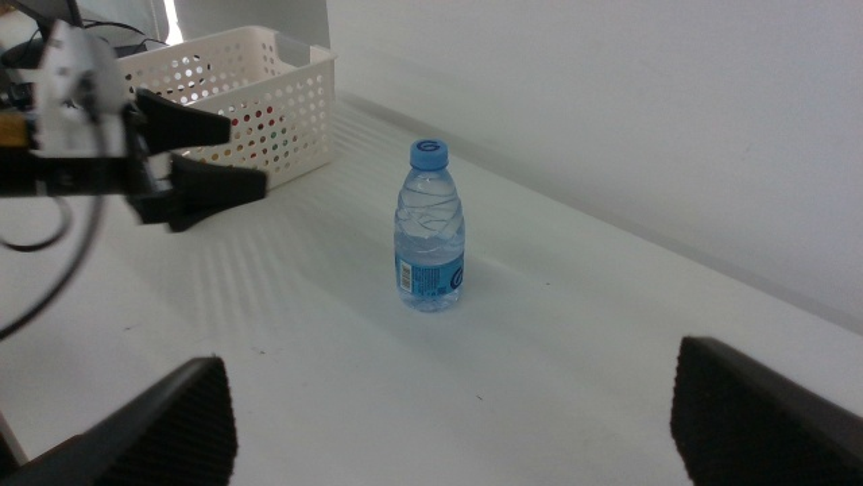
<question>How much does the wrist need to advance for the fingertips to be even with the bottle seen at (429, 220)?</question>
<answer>39.9 centimetres.</answer>
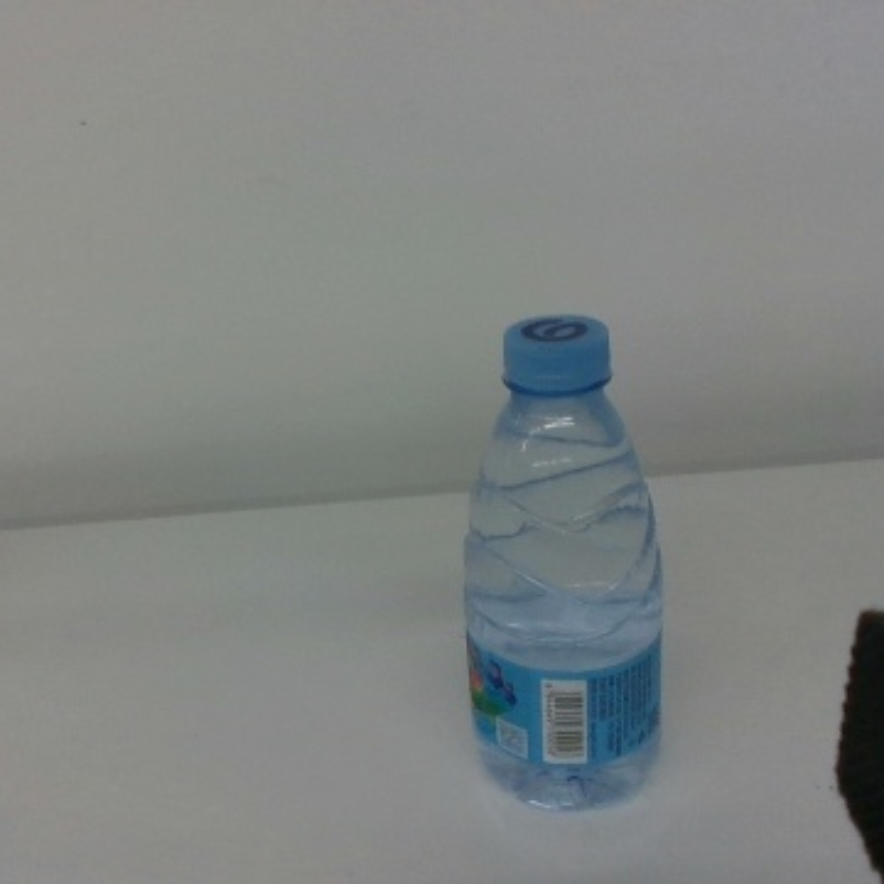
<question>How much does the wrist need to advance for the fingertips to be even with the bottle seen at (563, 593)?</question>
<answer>19.7 centimetres.</answer>
